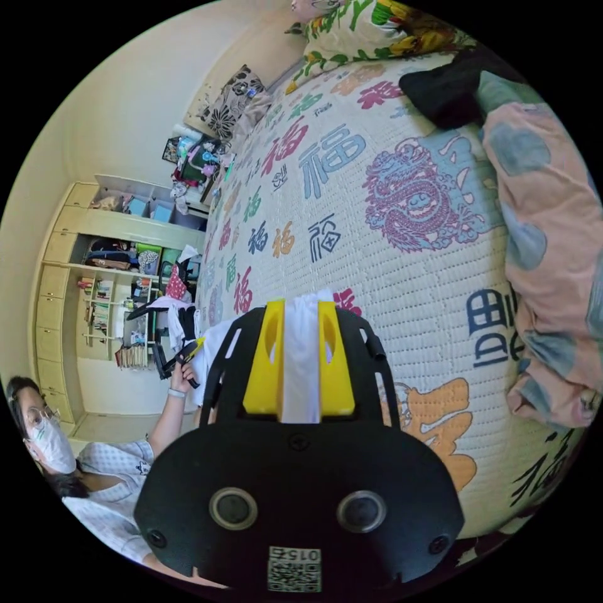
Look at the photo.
How far is the surface at (167, 196) beyond the surface at (252, 199) as seen from the camera? -> 1210 millimetres
How far is the surface at (297, 273) from the surface at (444, 200)? -> 184 millimetres
is the surface at (297, 273) closer than 300 millimetres to the camera
Reply YES or NO. -> YES
If I'm looking through this camera, how far away is the surface at (444, 200)? -> 103 millimetres
